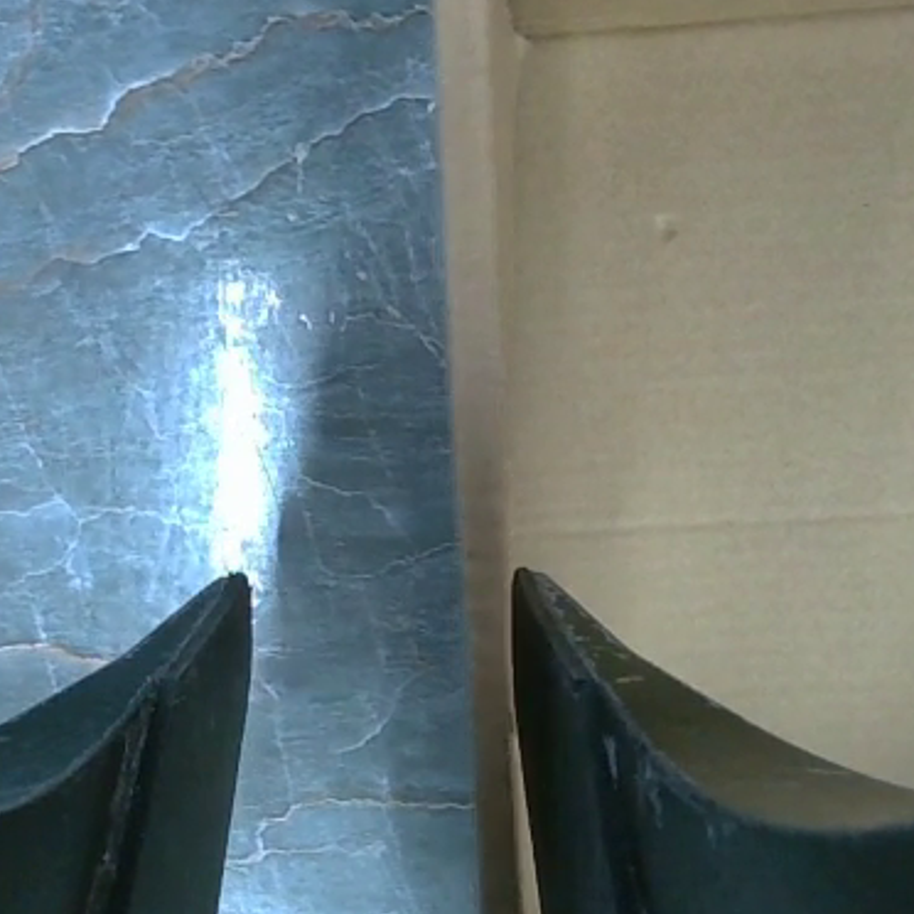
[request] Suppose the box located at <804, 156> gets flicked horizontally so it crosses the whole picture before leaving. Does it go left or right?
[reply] left
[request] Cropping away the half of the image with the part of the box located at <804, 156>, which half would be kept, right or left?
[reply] left
